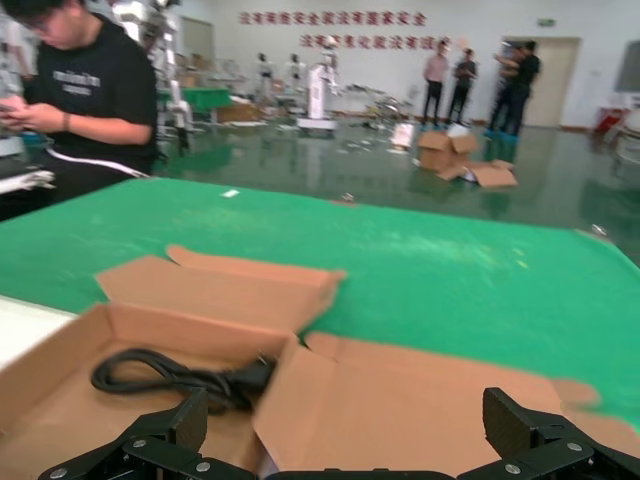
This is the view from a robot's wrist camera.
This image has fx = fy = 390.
deeper of the spot at x=541, y=337 and the spot at x=384, y=398 = spot at x=541, y=337
estimated depth of the spot at x=172, y=262 (feet) = 2.1
camera-to-spot at x=94, y=64 distance (feet) = 4.7
